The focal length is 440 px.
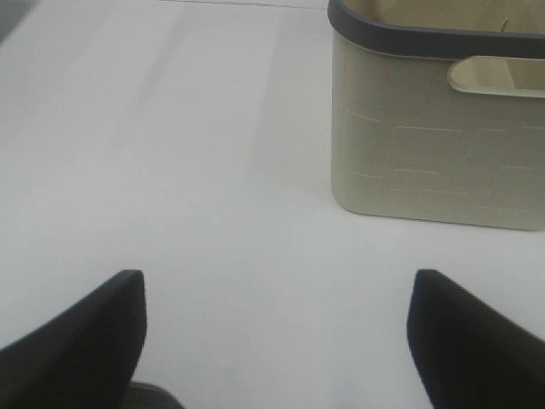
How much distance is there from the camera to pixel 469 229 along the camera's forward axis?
41.5cm

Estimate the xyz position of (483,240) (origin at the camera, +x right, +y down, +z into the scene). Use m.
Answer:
(0.192, 0.033, 0.407)

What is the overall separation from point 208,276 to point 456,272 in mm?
216

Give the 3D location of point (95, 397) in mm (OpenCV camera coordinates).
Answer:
(-36, 39, 92)

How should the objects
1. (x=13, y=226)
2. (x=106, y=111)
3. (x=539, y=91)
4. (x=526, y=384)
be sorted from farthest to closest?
(x=106, y=111), (x=13, y=226), (x=539, y=91), (x=526, y=384)

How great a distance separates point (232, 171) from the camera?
46.1 cm

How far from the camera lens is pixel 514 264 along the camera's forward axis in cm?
39.3

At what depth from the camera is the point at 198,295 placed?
380 millimetres

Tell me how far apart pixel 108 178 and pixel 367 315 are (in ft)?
0.937

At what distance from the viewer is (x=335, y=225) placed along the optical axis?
1.377ft

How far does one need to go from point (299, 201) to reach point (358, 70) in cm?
17.0

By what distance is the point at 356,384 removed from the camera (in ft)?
1.104

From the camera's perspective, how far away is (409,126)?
1.051ft

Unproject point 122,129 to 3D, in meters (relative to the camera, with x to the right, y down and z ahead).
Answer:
(-0.169, -0.085, 0.499)

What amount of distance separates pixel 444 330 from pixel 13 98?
574mm

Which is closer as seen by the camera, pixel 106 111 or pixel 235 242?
pixel 235 242

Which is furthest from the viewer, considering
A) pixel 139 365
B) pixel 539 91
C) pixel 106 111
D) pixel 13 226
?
pixel 106 111

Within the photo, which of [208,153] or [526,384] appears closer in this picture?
[526,384]

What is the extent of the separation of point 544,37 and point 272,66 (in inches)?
14.03

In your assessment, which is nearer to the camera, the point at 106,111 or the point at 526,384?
the point at 526,384

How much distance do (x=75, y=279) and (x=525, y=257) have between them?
1.291ft

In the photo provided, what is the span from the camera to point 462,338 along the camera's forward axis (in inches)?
3.65

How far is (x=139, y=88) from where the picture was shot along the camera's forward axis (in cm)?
54.2
